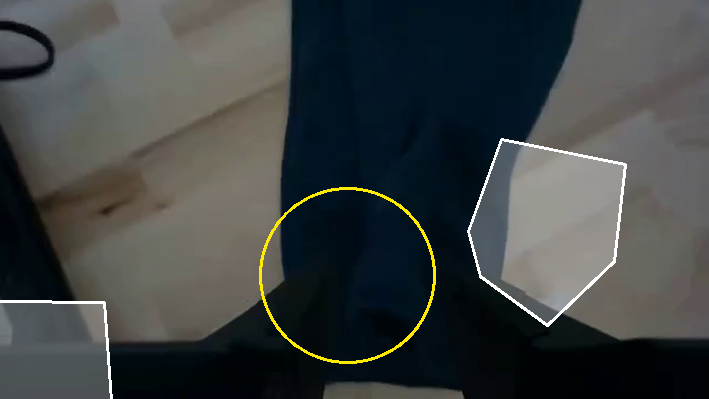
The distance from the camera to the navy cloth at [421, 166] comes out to 9.8 in.
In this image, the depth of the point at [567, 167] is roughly 10.1 in.
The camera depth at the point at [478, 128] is 10.0 in.
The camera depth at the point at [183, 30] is 10.4 in.
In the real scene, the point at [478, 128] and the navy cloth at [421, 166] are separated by 2.0 in, point to point.
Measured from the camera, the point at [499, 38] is 10.4 in away.
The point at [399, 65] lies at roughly 10.2 in from the camera.
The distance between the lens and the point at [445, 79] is 10.2 in.
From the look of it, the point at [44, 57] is 10.2 in from the camera.
